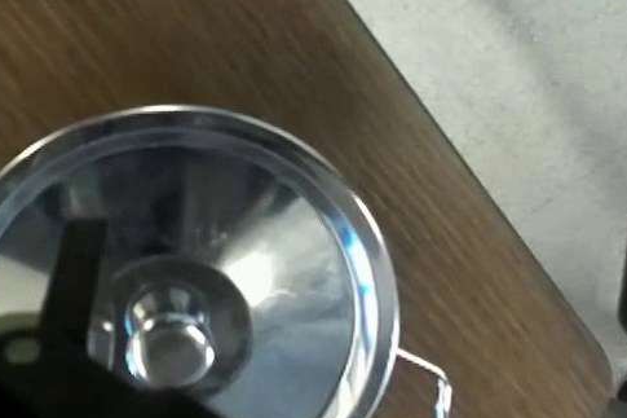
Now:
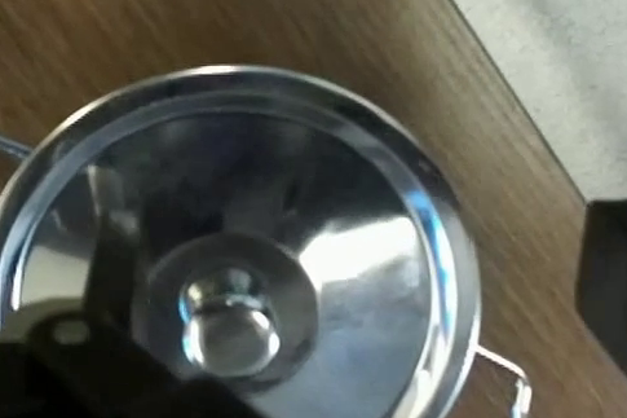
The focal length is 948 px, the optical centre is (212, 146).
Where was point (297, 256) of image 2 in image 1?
[231, 276]
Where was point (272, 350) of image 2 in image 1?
[208, 361]
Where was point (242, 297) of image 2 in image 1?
[180, 314]
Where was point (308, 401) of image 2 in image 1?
[247, 407]
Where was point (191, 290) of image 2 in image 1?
[136, 309]
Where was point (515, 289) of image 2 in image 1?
[440, 295]
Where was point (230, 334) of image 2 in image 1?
[169, 349]
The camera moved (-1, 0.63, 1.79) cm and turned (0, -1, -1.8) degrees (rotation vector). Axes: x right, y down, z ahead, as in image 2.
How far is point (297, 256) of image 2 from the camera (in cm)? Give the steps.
Match in image 1: (231, 276)
Lens distortion: small
Without the rotation = (231, 276) rotated by (0, 1, 1.8) degrees = (243, 277)
Parallax in x = 243 - 297 = -54 px
Pixels from centre = 243 - 212 = 31 px
Depth = (focal length * move right - pixels from centre * move ahead) / parallax = (948 * (-1) - 31 * 1.79) / (-54) = (-948 - 55.49) / (-54) = -1003.49 / (-54) = 18.6 cm
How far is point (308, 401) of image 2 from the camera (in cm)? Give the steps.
Match in image 1: (247, 407)
Lens distortion: small
Without the rotation = (247, 407) rotated by (0, 1, 1.8) degrees = (255, 408)
Parallax in x = 255 - 308 = -53 px
Pixels from centre = 255 - 212 = 43 px
Depth = (focal length * move right - pixels from centre * move ahead) / parallax = (948 * (-1) - 43 * 1.79) / (-53) = (-948 - 76.97) / (-53) = -1024.97 / (-53) = 19.3 cm
